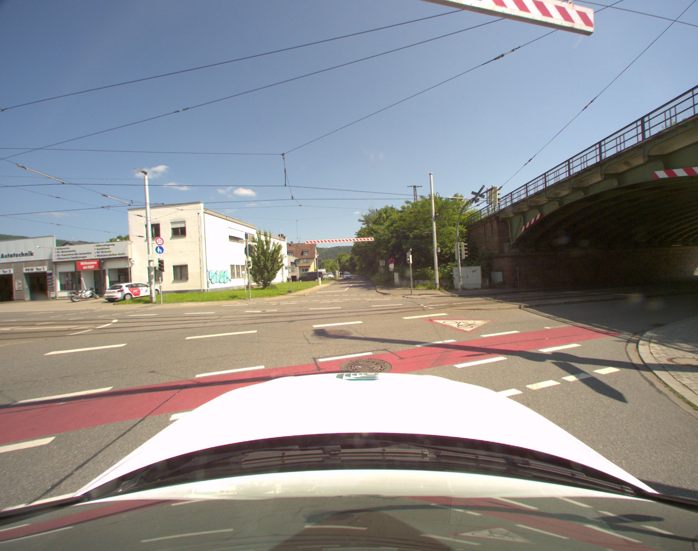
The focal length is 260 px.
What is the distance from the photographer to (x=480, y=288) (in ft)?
66.3

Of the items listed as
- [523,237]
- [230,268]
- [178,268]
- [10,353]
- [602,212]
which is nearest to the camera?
[10,353]

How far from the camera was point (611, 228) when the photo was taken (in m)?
19.9

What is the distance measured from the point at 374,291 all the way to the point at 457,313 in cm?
1431

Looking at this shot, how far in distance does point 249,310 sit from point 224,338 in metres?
6.23

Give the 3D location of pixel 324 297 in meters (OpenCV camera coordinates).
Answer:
(-2.23, 1.75, 19.60)

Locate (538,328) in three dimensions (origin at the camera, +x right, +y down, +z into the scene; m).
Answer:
(4.69, 1.38, 6.64)

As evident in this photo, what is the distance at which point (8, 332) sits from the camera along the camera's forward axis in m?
9.26

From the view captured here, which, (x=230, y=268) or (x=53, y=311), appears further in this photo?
(x=230, y=268)

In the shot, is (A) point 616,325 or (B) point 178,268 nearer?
(A) point 616,325

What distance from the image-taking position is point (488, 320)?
7.75m

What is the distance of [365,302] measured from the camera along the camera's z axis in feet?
46.9

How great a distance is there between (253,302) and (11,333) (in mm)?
10455

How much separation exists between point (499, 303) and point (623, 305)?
4.26m

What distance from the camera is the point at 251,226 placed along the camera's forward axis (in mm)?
34346

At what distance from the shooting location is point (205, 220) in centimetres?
2597

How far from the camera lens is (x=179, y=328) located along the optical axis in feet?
27.9

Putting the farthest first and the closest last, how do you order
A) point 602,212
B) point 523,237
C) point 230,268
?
point 230,268 > point 523,237 > point 602,212

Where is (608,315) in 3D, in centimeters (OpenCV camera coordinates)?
(788, 127, 807)

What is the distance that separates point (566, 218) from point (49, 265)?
1900 inches

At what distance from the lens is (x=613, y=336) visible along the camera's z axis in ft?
18.9

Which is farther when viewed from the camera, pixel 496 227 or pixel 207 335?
pixel 496 227

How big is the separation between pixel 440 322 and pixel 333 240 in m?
14.4
